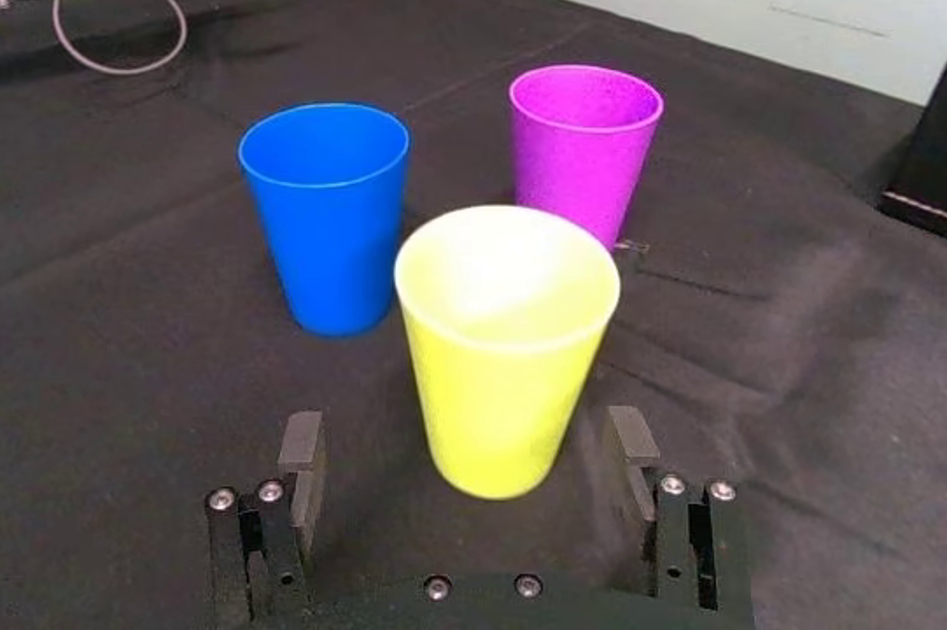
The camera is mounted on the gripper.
<question>Quick one: is the yellow-green cup at pixel 510,293 under 1 inch wide? (Y/N)</question>
<answer>N</answer>
<question>Looking at this picture, how long is the blue cup at pixel 322,165, in inches? Number only.</question>
<answer>3.8</answer>
<question>Depth to the blue cup at pixel 322,165, please. Answer in inches. Number only.</question>
<answer>11.7</answer>
<question>What does the blue cup at pixel 322,165 measure across, in inches? Number only.</question>
<answer>2.0</answer>
<question>Report the longest visible dimension of the yellow-green cup at pixel 510,293. Answer in inches. Number only.</question>
<answer>3.6</answer>
